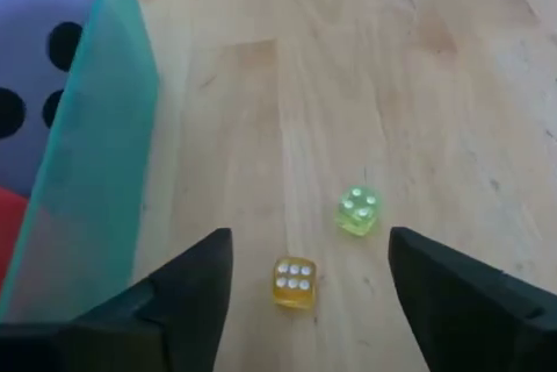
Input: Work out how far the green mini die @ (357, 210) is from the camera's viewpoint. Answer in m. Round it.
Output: 0.13 m
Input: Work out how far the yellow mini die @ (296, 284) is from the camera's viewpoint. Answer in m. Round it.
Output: 0.12 m
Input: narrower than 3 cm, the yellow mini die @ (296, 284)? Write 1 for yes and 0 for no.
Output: 1
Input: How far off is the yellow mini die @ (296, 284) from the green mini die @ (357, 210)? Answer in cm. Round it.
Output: 3 cm
